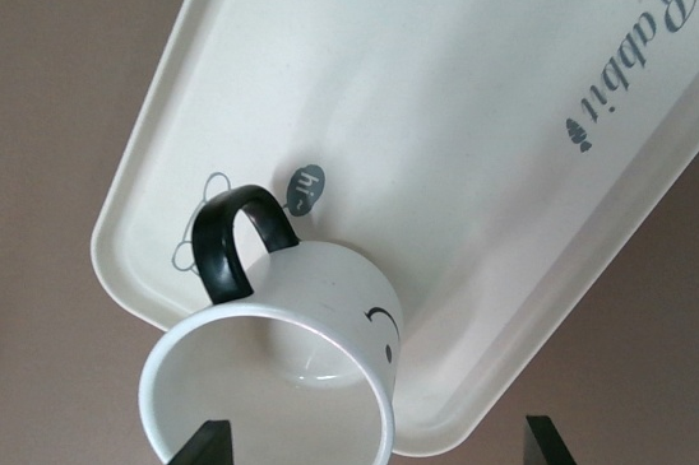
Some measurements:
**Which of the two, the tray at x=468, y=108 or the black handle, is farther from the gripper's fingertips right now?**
the tray

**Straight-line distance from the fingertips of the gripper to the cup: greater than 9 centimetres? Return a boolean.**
true

